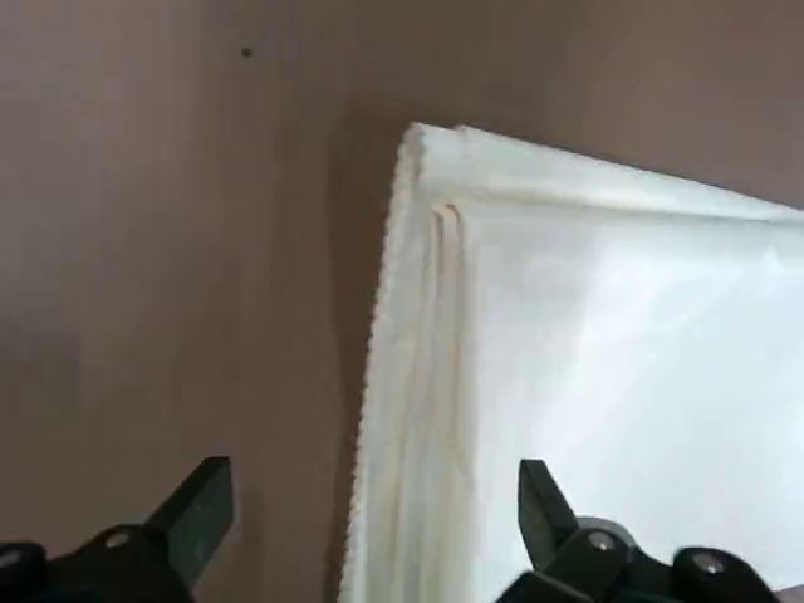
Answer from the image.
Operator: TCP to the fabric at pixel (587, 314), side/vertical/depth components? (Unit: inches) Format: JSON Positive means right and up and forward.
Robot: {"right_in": 3.6, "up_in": 1.5, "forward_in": 2.9}
